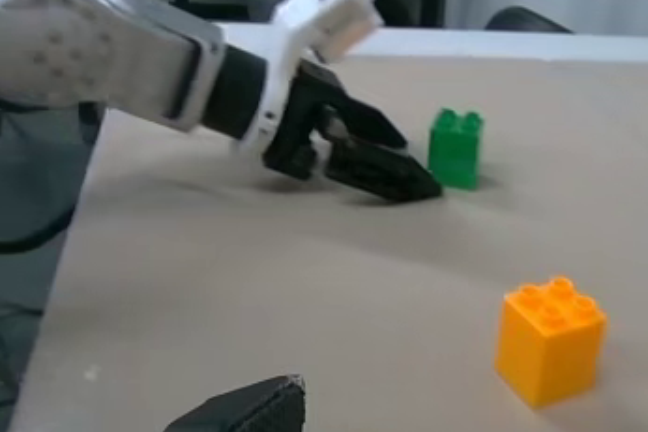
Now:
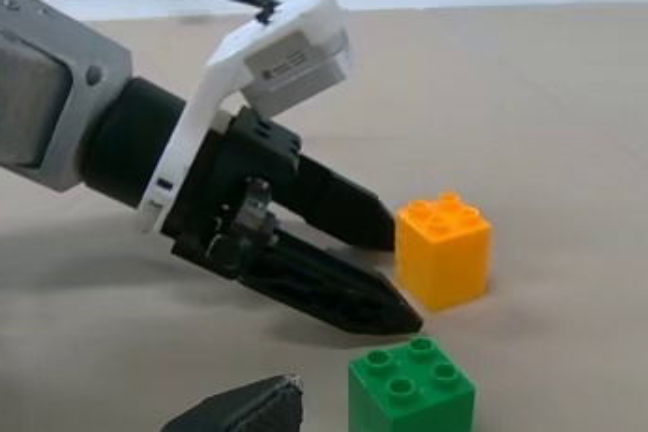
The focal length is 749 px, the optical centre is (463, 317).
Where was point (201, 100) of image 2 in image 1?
moved
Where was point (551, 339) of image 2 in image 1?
out of view
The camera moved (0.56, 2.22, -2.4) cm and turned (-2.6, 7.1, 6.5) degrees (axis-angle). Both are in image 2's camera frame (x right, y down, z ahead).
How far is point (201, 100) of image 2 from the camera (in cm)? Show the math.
Match in image 1: it moved, so can't triangulate
Depth ≈ 26.7 cm
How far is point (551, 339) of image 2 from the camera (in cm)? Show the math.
Match in image 1: out of view, so can't triangulate
Depth ≈ 32.0 cm
